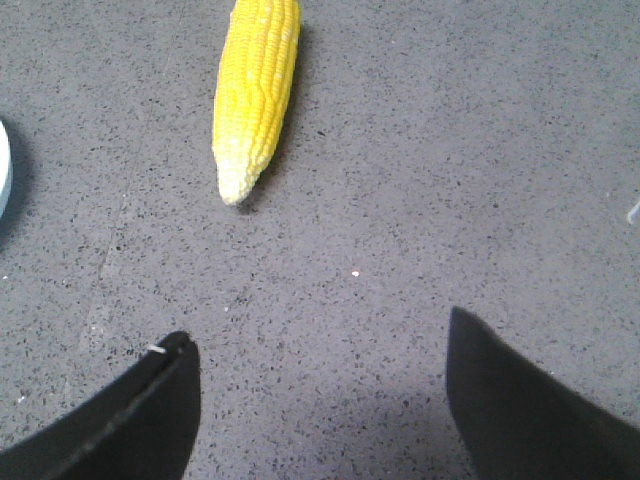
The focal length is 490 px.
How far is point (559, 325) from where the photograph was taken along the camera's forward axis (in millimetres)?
273

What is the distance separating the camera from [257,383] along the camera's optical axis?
0.256 m

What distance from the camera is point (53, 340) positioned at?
268 millimetres

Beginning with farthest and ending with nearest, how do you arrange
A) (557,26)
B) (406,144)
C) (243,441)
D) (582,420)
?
(557,26) > (406,144) > (243,441) > (582,420)

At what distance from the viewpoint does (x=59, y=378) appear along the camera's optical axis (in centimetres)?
25.7

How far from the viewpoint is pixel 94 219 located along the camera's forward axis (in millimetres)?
308

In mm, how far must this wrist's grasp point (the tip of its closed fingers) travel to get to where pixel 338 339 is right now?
155

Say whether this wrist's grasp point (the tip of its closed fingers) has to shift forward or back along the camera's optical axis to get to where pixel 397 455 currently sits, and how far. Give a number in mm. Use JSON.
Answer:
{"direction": "forward", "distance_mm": 122}

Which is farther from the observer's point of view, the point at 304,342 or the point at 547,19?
the point at 547,19

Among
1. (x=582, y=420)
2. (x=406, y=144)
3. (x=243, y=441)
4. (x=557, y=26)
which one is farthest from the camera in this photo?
(x=557, y=26)

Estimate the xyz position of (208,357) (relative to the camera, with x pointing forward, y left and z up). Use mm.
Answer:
(263, 58, -69)

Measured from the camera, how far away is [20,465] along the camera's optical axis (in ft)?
0.215

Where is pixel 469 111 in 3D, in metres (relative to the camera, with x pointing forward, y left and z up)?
(0.358, -0.111, 0.085)

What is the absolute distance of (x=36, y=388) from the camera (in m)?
0.255

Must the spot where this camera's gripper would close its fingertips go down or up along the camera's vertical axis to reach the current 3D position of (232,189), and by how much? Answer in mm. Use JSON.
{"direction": "up", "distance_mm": 55}

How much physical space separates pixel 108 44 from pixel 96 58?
0.058 ft

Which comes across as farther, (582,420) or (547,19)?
(547,19)

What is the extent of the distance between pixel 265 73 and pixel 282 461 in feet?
0.749

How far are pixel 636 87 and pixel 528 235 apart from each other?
17.1 cm

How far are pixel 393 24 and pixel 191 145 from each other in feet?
0.657

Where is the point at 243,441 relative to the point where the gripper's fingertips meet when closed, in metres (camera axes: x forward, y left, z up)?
(0.125, 0.039, -0.072)

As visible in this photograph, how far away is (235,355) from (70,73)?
261 millimetres

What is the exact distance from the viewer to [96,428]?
7.5cm

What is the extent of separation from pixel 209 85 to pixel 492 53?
0.730 feet

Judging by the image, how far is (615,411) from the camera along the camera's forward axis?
0.818 feet

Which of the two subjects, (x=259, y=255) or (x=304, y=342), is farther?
(x=259, y=255)

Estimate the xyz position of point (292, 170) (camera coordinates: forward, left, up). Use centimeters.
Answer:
(33.0, 1.6, 3.9)
